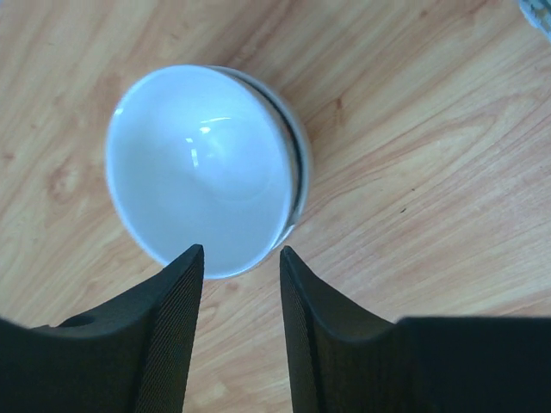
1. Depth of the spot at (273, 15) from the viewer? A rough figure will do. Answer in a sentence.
The camera is 0.24 m from the spot at (273, 15).
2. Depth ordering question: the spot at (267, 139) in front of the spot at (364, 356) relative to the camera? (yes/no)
No
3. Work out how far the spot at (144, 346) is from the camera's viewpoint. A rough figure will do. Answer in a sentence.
The camera is 0.07 m from the spot at (144, 346).
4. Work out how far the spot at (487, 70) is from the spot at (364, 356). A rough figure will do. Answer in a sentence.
It comes to 0.22 m.
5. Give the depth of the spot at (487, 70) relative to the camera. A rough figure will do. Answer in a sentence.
The depth is 0.21 m.
